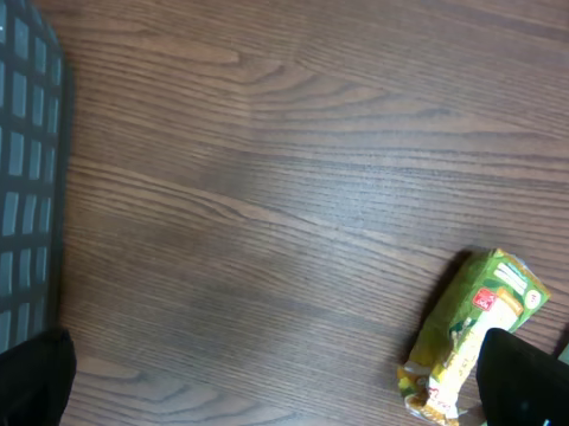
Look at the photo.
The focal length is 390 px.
The camera sees the spot at pixel (x=115, y=373) at a depth of 32.1 cm.
The distance between the lens and the spot at pixel (x=64, y=68) is 30.6 cm.
In camera coordinates, the spot at pixel (x=196, y=66) has a depth of 32.9 cm.
The range from the camera to the spot at pixel (x=308, y=241) is 32.9 cm.
Looking through the camera, the spot at pixel (x=512, y=278) is about 28.6 cm away.
Straight-line distance, the spot at pixel (x=196, y=66) to the spot at pixel (x=115, y=373): 27.2 cm.
The 3D distance between the spot at pixel (x=64, y=68) and the spot at pixel (x=185, y=369) comes to 27.0 cm.
